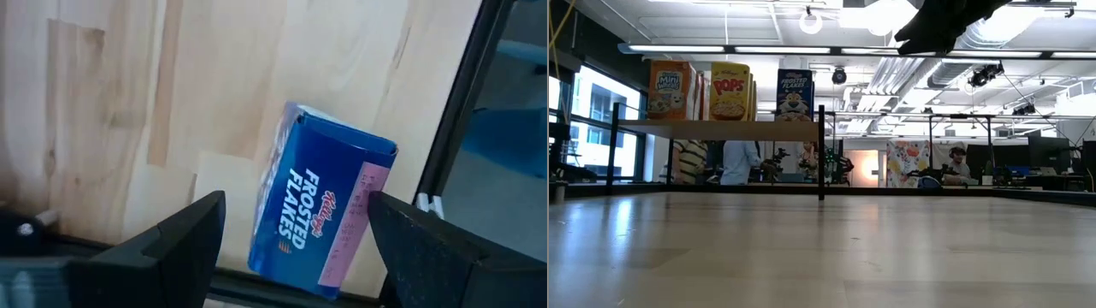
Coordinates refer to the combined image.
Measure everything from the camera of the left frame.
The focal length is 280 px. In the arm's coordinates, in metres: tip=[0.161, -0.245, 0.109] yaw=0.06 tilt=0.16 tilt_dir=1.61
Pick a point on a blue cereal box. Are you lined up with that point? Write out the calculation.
Blue cereal box: pixel (321, 213)
Where the gripper would land: (300, 202)
Error right in the image ≈ 0.009 m
Error up in the image ≈ -0.005 m
Image right, in the arm's axes = (cos(yaw), sin(yaw)) = (cos(0.06), sin(0.06)) = (0.998, 0.060)
Image up, in the arm's axes = (-sin(yaw), cos(yaw)) = (-0.060, 0.998)
Move = error right × image right + error up × image up = 0.009 × (0.998, 0.060) + (-0.005) × (-0.060, 0.998) = (0.009, -0.004) m
New position = tip + move = (0.161, -0.245) + (0.009, -0.004) = (0.170, -0.249) m
Length of the move = √(0.009² + (-0.004)²) = 0.010 m
Lined up (within 0.02 m)? 0.010 < 0.02, so yes
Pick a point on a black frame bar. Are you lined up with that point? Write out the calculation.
Black frame bar: pixel (456, 111)
Where the gripper would land: (300, 202)
Error right in the image ≈ 0.136 m
Error up in the image ≈ 0.033 m
Image right, in the arm's axes = (cos(yaw), sin(yaw)) = (cos(0.06), sin(0.06)) = (0.998, 0.060)
Image up, in the arm's axes = (-sin(yaw), cos(yaw)) = (-0.060, 0.998)
Move = error right × image right + error up × image up = 0.136 × (0.998, 0.060) + 0.033 × (-0.060, 0.998) = (0.134, 0.041) m
New position = tip + move = (0.161, -0.245) + (0.134, 0.041) = (0.295, -0.204) m
Length of the move = √(0.134² + 0.041²) = 0.140 m
Lined up (within 0.02 m)? 0.140 ≥ 0.02, so no
